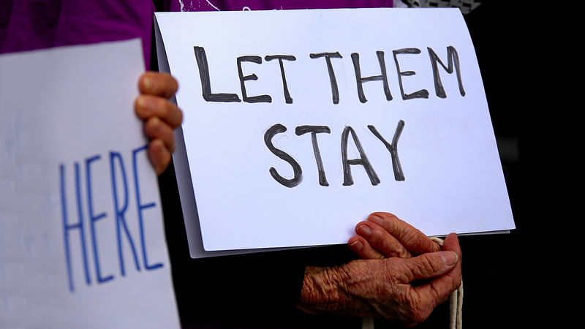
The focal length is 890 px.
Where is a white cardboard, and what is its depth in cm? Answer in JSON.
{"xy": [334, 208], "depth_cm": 81.9}
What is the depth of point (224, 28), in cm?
83.5
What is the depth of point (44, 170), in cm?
60.2
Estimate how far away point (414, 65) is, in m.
0.889
